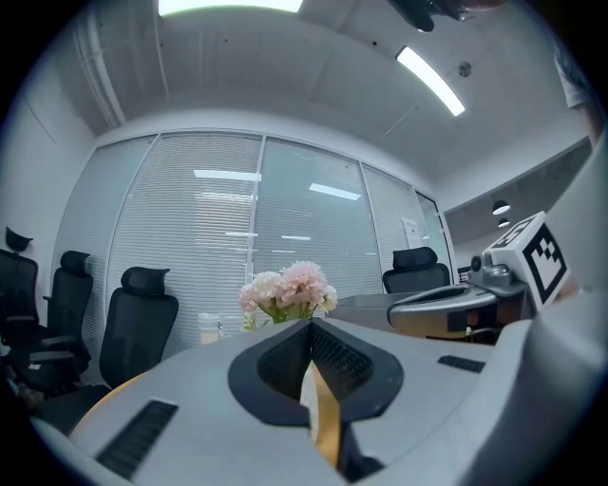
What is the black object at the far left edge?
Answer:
It is an office chair with a headrest.
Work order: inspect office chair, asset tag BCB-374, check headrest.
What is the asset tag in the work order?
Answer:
The asset tag is BCB-374.
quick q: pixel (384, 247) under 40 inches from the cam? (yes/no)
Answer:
No
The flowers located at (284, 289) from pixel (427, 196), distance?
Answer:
About 116.8 inches
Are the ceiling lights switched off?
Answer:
No, they're on.
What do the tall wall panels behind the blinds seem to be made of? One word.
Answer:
Glass
